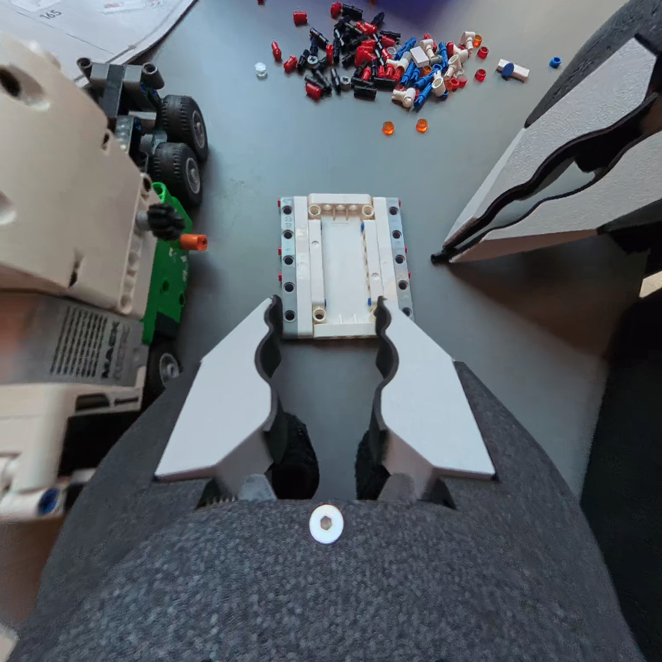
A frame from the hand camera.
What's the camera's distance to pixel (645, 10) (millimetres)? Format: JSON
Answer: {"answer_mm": 108}
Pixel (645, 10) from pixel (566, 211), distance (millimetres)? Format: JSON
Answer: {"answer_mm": 74}
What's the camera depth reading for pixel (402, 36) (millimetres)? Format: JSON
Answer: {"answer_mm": 216}
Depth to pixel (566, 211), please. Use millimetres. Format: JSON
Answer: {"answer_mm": 127}
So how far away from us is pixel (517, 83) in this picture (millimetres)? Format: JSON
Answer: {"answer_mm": 215}
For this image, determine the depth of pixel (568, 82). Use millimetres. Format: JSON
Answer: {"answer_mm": 123}
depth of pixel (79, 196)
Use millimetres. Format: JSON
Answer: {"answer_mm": 76}
